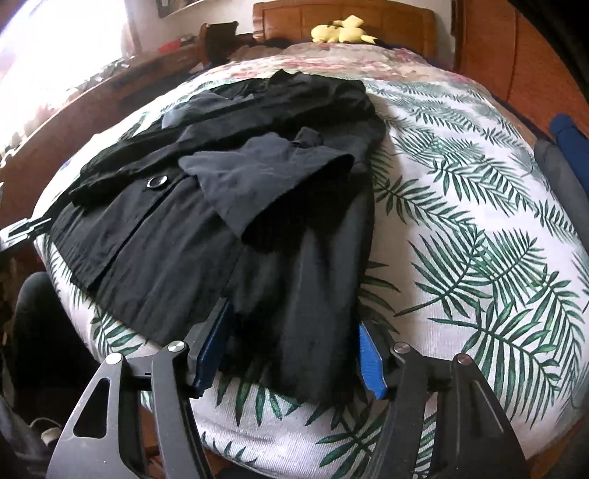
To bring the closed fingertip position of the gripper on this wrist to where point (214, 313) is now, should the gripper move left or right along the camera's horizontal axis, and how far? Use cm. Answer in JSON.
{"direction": "left", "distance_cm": 3.6}

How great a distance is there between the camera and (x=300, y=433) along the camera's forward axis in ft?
0.294

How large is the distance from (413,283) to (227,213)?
0.139 m

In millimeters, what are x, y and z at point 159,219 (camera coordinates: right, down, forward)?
(-116, -22, 181)

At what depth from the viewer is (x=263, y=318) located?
0.122m

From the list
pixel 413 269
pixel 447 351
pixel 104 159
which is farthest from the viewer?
pixel 104 159

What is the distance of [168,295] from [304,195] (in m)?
0.121

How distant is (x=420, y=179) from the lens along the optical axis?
0.212m

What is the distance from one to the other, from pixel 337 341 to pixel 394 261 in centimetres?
7.6

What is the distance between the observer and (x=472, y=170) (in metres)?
0.210

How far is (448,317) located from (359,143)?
20.4cm

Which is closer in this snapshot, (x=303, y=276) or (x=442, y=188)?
(x=303, y=276)

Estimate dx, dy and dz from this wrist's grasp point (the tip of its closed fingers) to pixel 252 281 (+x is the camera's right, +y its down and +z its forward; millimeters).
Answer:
(-22, -14, 5)

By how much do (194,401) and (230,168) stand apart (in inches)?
7.42

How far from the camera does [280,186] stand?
155 mm

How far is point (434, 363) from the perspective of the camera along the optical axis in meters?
0.065

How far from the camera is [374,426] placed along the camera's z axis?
8.4 centimetres

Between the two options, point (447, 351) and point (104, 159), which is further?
point (104, 159)

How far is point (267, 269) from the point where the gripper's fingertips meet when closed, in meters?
0.026

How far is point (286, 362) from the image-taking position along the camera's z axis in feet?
0.350

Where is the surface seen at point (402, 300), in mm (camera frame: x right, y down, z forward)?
(71, 35, 125)

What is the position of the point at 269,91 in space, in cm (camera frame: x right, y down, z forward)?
(-4.1, -34.7, 43.0)

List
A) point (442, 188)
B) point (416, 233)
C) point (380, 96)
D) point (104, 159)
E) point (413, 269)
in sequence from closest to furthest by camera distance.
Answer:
point (413, 269)
point (416, 233)
point (442, 188)
point (104, 159)
point (380, 96)

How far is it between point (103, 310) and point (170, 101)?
739mm

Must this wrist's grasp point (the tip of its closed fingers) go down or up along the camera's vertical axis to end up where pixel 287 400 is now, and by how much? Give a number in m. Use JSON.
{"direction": "down", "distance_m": 0.046}

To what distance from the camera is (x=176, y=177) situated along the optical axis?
223 mm

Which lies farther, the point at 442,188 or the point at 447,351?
the point at 442,188
